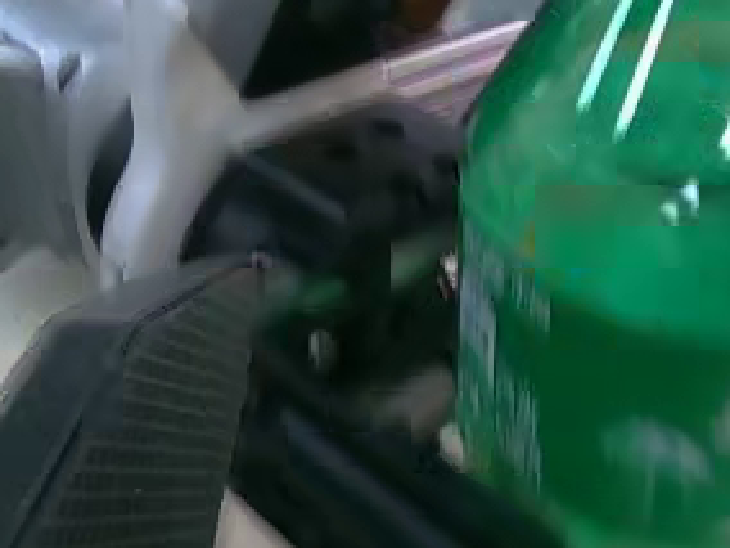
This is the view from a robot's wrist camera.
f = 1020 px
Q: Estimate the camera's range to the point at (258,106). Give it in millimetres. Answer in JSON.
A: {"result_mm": 161}
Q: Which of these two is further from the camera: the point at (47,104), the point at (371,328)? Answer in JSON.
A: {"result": "point at (47,104)"}
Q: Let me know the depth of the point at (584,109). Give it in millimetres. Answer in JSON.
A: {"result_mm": 105}
